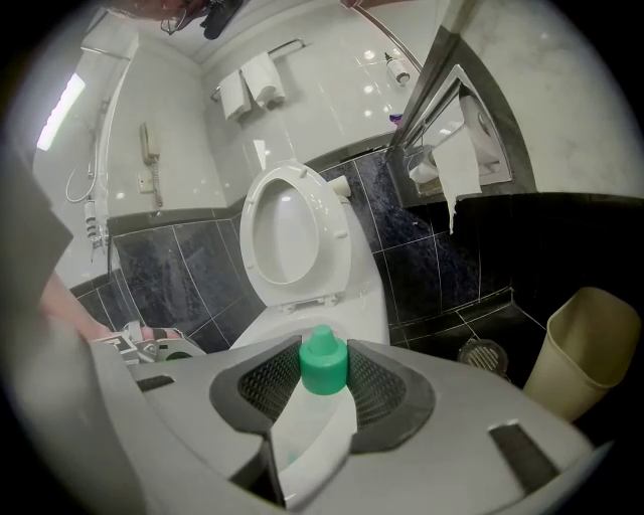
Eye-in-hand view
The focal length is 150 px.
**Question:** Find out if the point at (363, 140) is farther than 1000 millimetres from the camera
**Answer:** no

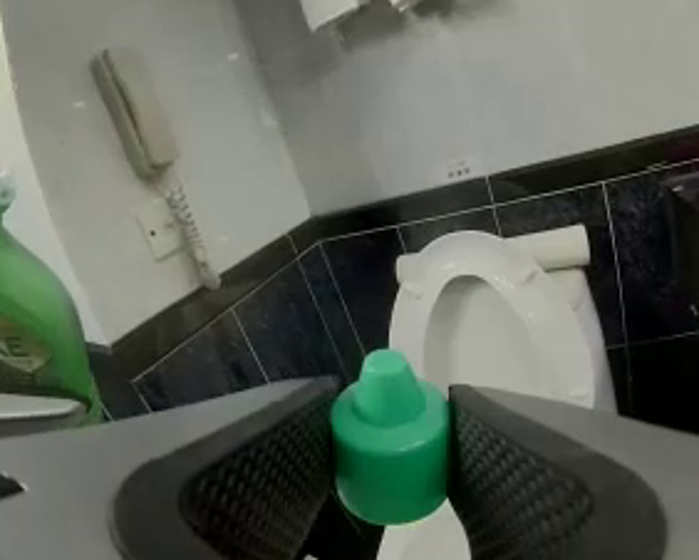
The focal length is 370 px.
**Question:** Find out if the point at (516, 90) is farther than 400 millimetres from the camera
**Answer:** yes

